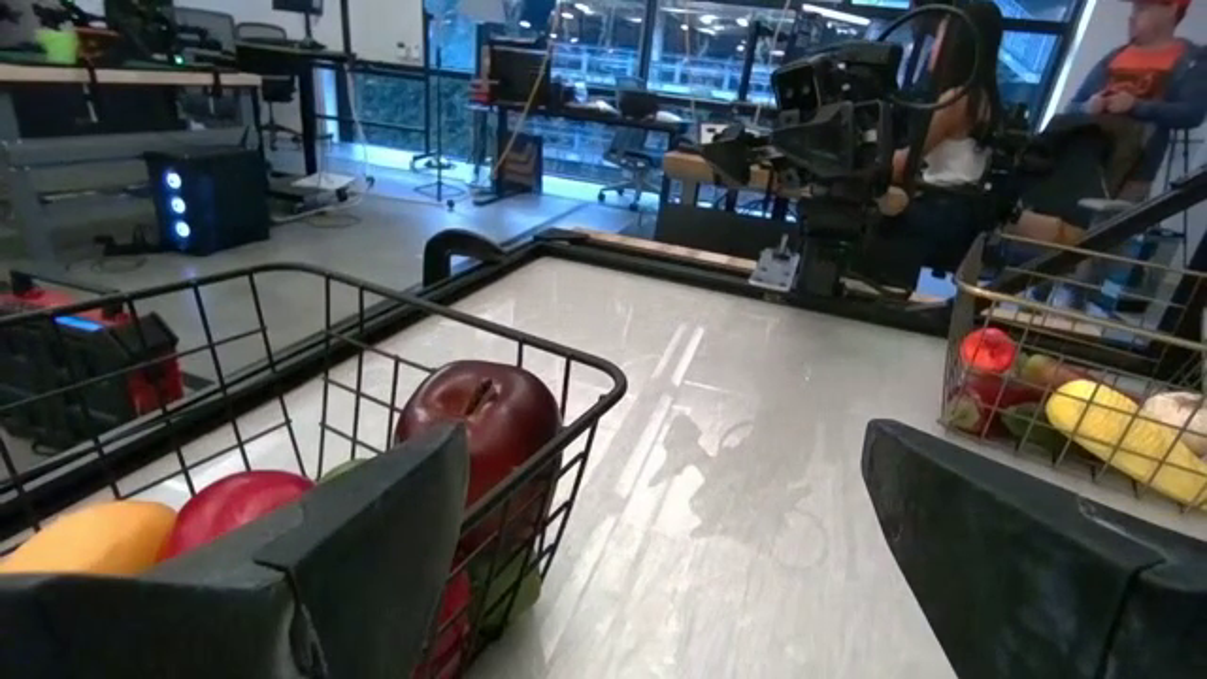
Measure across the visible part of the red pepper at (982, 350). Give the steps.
Real size ≈ 4.7 cm
Edge pixels: (960, 350), (1017, 350)
Size in pixels = 1017 − 960 = 57 px
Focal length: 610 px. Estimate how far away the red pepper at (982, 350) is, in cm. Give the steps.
Depth = focal length × real size ÷ size in pixels = 610 × 4.7 ÷ 57 = 50.3 cm
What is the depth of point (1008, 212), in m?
1.988
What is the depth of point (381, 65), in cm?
445.5
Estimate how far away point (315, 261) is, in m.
3.099
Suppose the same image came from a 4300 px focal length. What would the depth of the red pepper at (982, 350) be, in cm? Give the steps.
Depth = focal length × real size ÷ size in pixels = 4300 × 4.7 ÷ 57 = 354.6 cm
